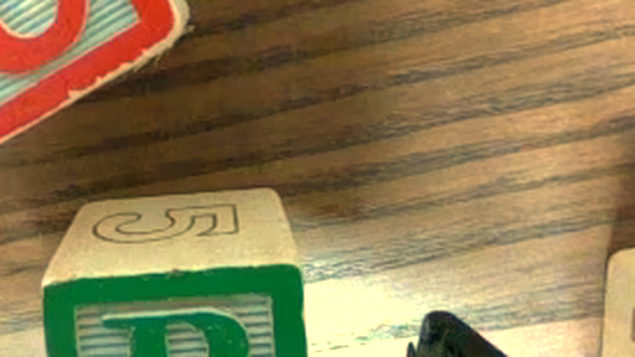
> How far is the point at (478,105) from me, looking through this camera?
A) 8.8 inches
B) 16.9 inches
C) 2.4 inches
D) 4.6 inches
D
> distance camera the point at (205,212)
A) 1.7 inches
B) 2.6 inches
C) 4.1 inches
C
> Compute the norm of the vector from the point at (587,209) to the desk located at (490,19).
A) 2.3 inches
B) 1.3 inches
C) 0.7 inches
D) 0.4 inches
B
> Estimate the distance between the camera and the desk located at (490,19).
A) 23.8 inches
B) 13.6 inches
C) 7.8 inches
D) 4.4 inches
D
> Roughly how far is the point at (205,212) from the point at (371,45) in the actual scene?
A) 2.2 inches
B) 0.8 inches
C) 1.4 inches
C
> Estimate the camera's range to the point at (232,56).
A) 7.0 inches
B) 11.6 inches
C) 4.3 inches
C
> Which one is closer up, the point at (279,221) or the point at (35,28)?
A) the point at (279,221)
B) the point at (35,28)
B
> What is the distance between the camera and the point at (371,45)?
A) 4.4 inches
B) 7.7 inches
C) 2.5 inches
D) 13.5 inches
A
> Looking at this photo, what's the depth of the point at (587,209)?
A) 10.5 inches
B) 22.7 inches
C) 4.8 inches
C
